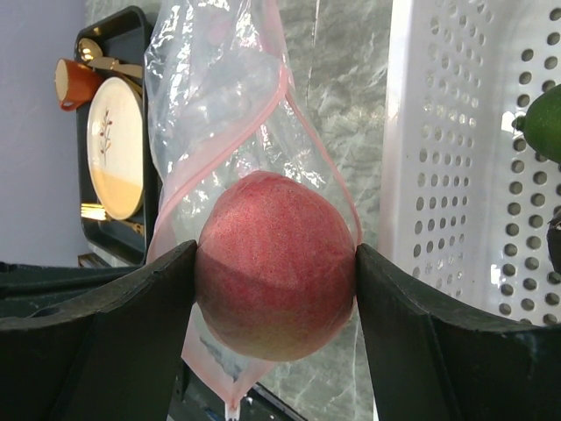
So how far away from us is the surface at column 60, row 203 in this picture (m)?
0.641 metres
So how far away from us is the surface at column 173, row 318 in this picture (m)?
0.075 metres
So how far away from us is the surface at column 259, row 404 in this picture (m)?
0.366 metres
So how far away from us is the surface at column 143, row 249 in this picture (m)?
0.505 metres
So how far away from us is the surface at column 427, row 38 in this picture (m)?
0.152 metres
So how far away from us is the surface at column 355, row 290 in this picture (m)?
0.091 metres
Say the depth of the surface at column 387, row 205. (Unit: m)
0.157 metres
